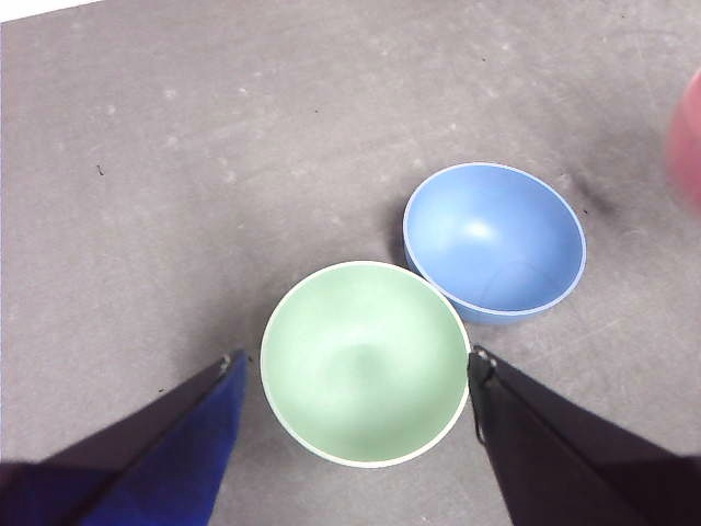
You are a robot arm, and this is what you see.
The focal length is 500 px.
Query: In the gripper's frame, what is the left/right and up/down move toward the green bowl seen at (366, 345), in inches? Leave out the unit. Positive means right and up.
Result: (0.3, -5.7)
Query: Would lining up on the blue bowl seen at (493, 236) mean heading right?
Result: yes
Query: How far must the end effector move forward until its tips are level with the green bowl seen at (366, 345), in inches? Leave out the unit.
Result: 10.2
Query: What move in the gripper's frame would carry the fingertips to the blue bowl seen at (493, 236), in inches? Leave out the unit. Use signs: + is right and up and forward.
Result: (5.1, -2.8, 13.5)
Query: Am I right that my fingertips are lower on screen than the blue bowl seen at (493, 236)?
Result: yes
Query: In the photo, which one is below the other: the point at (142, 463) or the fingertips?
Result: the point at (142, 463)
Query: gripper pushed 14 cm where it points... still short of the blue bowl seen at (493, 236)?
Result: yes
